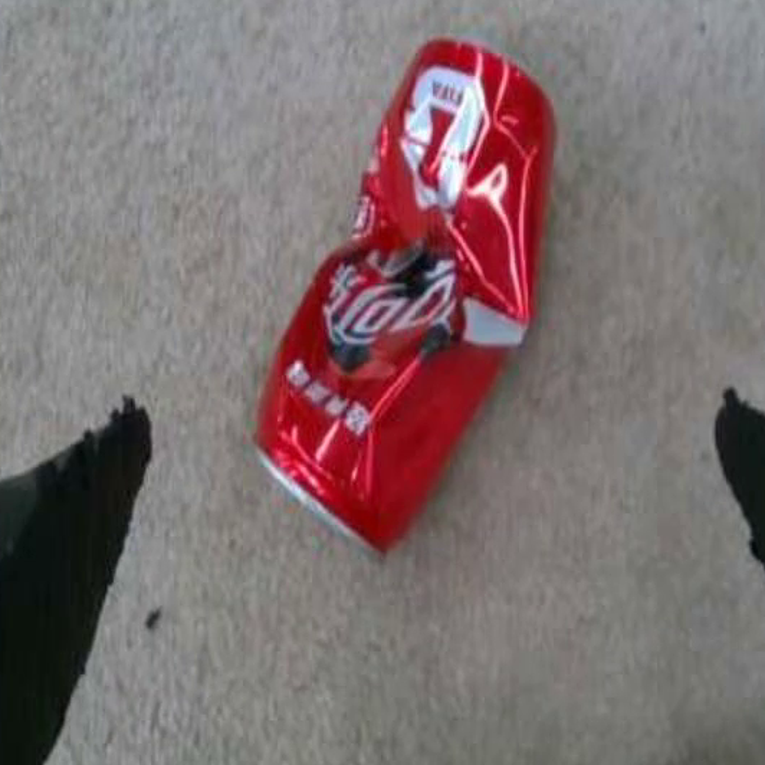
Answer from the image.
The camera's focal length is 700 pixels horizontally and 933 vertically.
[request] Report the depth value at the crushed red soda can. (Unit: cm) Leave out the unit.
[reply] 21.1
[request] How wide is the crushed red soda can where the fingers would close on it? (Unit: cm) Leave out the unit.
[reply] 6.2
